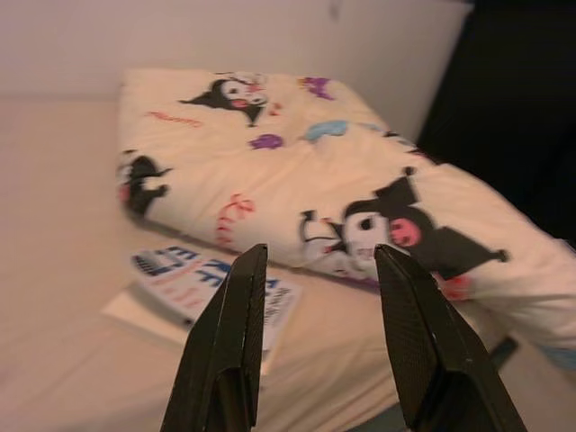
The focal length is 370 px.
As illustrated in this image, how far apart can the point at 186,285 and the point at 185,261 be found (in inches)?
2.43

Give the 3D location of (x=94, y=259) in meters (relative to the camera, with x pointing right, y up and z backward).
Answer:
(-0.261, -0.065, -0.488)

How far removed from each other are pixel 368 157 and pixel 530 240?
0.255 metres

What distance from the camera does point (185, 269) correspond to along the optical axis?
466mm

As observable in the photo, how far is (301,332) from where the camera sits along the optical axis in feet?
1.417

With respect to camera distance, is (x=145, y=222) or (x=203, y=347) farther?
(x=145, y=222)

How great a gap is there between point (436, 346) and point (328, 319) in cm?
40.2

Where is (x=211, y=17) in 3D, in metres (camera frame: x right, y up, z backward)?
(-0.190, 0.474, -0.889)

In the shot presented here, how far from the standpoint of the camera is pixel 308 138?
660 mm

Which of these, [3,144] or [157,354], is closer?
[157,354]

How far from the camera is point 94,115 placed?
843 millimetres

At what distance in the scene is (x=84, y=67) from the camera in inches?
34.19

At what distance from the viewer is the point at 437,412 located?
0.234 ft

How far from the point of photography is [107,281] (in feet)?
1.509

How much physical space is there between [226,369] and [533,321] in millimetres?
521

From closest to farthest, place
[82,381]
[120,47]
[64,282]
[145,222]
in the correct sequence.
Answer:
[82,381] → [64,282] → [145,222] → [120,47]

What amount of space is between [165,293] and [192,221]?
138mm

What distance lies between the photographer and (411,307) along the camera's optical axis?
0.081 meters

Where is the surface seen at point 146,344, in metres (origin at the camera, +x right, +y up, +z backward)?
(-0.154, -0.143, -0.391)

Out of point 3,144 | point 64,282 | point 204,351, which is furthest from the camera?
point 3,144

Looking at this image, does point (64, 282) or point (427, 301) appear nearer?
point (427, 301)

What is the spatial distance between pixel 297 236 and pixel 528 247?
29.9cm

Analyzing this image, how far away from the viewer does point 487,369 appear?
66 millimetres
